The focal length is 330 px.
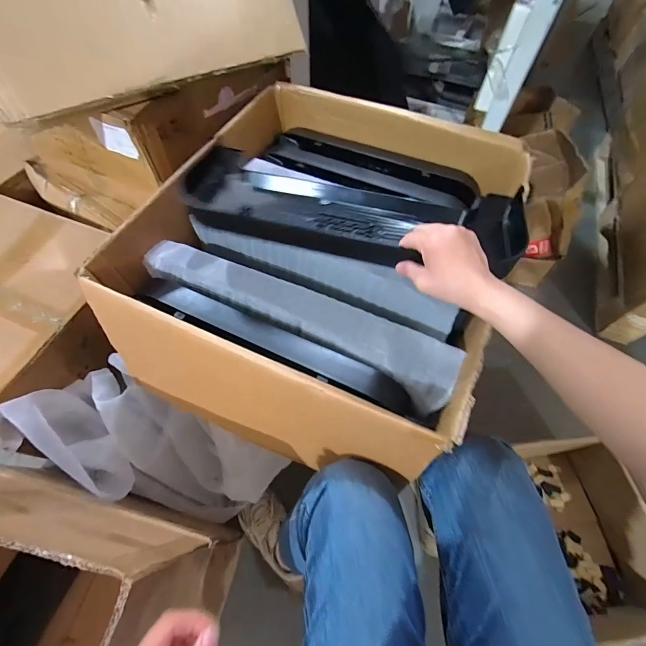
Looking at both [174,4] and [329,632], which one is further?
[174,4]

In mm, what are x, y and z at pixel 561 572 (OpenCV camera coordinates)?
(253, 265, 352)

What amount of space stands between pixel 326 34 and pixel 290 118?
58.6 centimetres

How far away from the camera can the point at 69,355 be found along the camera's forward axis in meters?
0.772

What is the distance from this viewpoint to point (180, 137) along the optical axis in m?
0.769

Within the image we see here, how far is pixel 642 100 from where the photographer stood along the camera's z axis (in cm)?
117.9

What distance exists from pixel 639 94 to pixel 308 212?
1532mm

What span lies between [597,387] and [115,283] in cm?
60.9

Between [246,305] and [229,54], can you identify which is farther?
[229,54]

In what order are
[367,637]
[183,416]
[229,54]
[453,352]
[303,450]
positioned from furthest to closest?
1. [183,416]
2. [229,54]
3. [303,450]
4. [453,352]
5. [367,637]

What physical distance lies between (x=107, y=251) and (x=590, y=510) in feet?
3.663

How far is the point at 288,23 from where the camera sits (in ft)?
2.111

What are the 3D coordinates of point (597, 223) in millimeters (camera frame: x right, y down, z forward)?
(1056, -383, 1277)

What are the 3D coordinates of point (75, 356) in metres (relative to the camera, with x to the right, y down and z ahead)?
(-0.589, 0.080, 0.791)

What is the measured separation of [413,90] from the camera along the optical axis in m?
1.773

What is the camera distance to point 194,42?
0.566 metres

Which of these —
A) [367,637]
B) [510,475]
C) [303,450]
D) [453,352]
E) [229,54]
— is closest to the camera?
[367,637]

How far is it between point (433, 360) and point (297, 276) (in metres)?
0.276

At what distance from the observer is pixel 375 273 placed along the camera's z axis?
511mm

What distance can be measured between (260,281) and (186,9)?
0.469 m

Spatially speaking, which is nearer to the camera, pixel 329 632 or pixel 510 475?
pixel 329 632

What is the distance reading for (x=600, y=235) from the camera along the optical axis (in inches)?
48.60

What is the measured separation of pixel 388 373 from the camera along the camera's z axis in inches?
17.97
